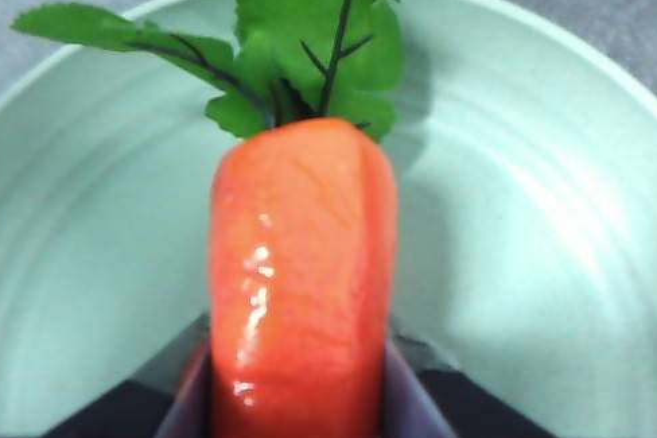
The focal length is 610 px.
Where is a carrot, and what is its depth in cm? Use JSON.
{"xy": [303, 228], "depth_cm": 10.6}
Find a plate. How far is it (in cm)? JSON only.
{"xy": [42, 263], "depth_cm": 16.8}
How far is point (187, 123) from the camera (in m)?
0.178
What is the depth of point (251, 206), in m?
0.108
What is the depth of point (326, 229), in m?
0.106
